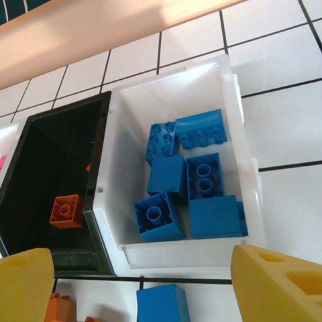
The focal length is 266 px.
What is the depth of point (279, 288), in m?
0.063
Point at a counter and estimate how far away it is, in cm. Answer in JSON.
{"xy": [310, 201], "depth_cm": 21.9}
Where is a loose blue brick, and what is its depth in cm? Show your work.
Location: (162, 302)
Opposite edges: (137, 303), (187, 303)
Span in pixels = 187 − 137 = 50 px
Physical span ≈ 4.0 cm
Depth = focal length × physical span ÷ span in pixels = 266 × 4.0 ÷ 50 = 21.3 cm
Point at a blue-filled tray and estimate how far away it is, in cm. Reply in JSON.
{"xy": [121, 174], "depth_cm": 24.4}
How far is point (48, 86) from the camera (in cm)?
52.1
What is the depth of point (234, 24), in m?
0.383
